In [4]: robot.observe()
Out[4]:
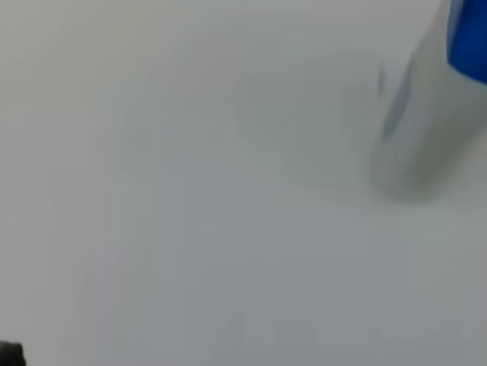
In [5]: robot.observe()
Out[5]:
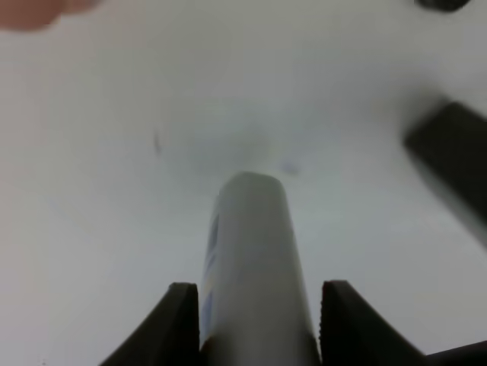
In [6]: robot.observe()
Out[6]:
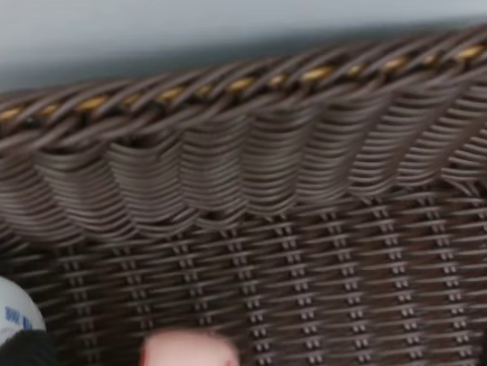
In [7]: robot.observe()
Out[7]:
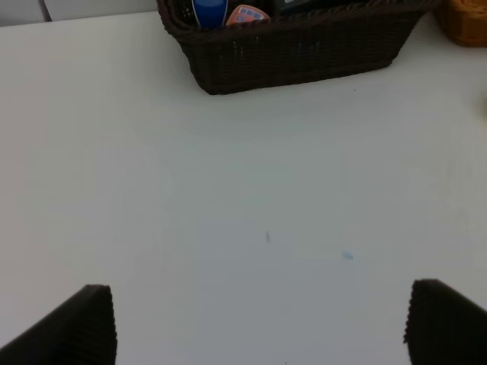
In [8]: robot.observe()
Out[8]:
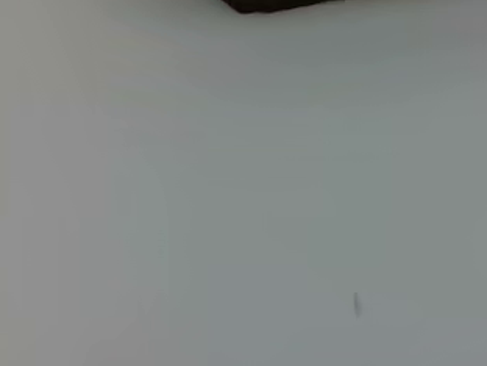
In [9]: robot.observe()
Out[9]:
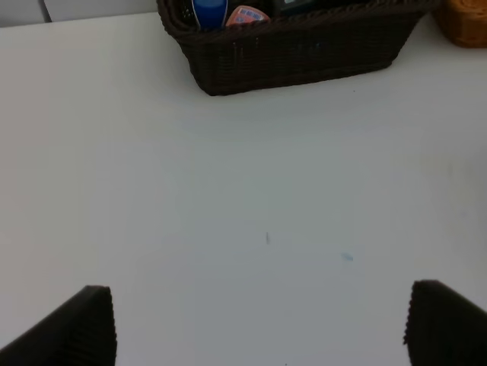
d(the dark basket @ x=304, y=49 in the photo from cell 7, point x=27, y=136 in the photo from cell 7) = 289 millimetres.
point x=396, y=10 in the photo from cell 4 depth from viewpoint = 364 millimetres.
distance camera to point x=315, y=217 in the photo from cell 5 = 294 millimetres.
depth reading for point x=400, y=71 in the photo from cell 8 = 474 millimetres.
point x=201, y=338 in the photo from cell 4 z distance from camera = 327 millimetres.
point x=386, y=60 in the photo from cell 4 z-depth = 358 millimetres.
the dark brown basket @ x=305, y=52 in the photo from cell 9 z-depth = 466 millimetres.
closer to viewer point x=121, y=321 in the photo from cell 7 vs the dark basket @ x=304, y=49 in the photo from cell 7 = Point x=121, y=321 in the photo from cell 7.
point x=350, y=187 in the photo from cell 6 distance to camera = 266 millimetres.
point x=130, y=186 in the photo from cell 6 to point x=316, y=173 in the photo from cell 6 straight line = 69 millimetres.
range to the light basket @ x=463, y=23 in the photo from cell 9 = 517 millimetres.
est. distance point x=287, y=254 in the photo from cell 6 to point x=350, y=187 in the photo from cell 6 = 36 millimetres.
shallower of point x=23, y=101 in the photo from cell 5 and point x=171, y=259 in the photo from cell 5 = Point x=23, y=101 in the photo from cell 5.
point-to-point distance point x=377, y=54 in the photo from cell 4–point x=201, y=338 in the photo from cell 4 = 137 millimetres.
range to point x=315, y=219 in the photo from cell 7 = 411 millimetres.
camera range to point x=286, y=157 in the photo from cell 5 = 271 millimetres.
